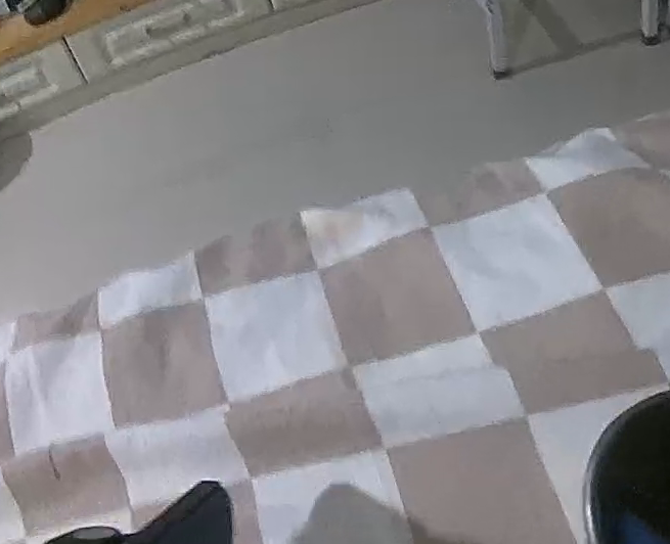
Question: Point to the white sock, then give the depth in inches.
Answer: No white sock in this image.

Question: Please compute the straight-line distance between the checked cloth at pixel (414, 308) and point (433, 233).
Answer: 1.1 inches.

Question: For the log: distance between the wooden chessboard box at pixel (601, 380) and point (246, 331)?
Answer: Wooden chessboard box not found.

Question: From the camera, how far is point (553, 57)?
Answer: 60.0 inches.

Question: How far are point (443, 384) and point (107, 509) from each other?
Answer: 4.2 inches.

